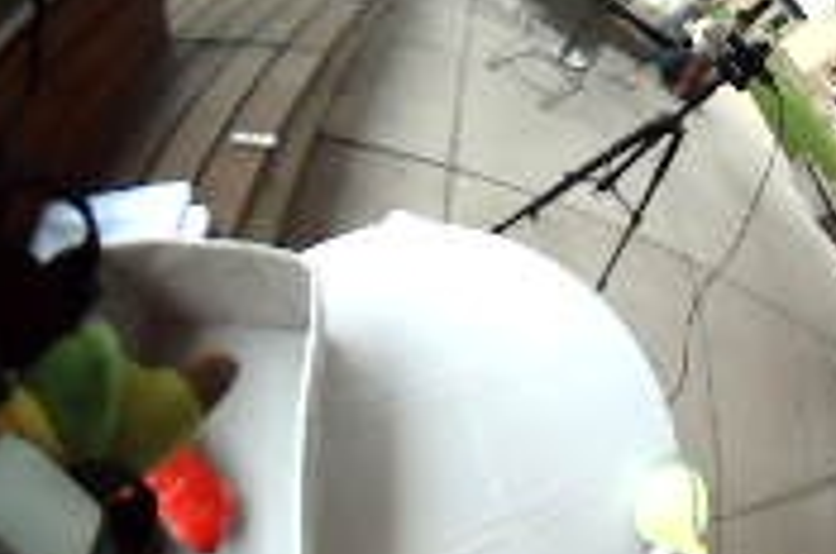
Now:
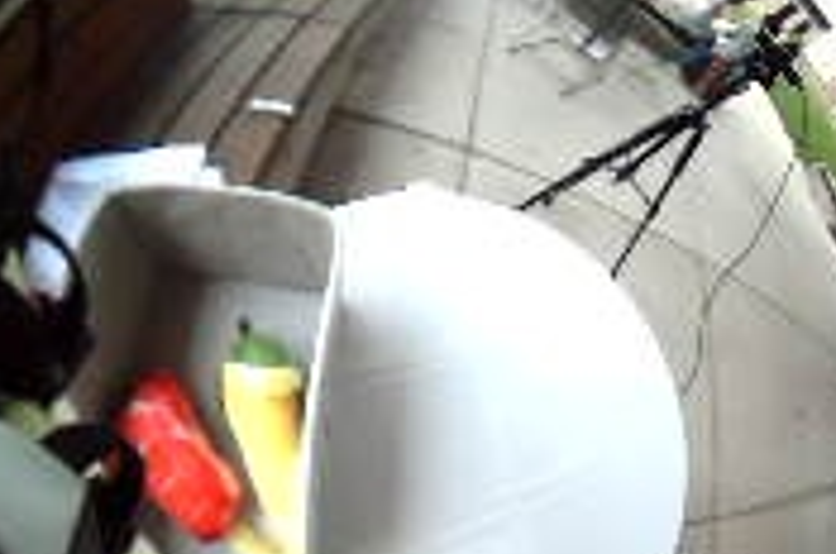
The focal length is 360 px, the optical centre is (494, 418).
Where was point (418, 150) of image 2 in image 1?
[402, 171]
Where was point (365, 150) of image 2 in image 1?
[350, 175]
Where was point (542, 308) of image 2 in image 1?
[524, 329]
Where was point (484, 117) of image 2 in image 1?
[466, 134]
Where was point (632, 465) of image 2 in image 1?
[624, 478]
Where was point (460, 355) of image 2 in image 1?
[446, 382]
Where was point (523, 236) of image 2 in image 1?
[503, 260]
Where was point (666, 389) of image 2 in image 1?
[653, 400]
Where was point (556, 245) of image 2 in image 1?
[537, 267]
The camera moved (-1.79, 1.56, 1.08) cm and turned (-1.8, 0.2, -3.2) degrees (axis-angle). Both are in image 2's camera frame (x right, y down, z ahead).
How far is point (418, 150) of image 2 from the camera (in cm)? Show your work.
Match in image 1: (402, 171)
Lens distortion: too large to triangulate
Estimated depth ≈ 136.6 cm
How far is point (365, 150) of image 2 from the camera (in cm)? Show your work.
Match in image 1: (350, 175)
Lens distortion: too large to triangulate
Estimated depth ≈ 126.7 cm
